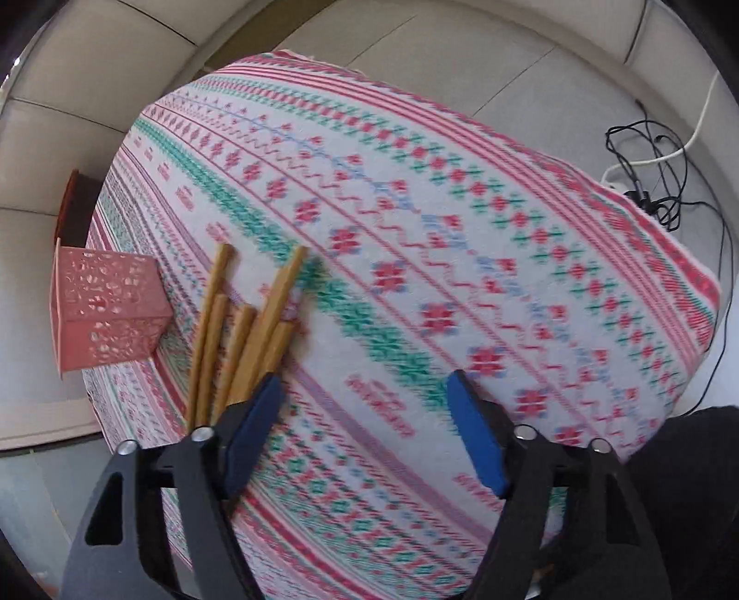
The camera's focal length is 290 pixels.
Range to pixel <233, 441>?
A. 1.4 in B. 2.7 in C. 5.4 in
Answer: B
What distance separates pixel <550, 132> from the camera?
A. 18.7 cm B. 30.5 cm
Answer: B
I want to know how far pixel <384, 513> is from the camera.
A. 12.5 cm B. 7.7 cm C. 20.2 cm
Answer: A
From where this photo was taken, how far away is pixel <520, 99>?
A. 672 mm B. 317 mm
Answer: B
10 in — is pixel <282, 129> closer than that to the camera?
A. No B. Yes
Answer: B
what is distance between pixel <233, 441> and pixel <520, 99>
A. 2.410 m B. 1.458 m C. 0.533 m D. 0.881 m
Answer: C
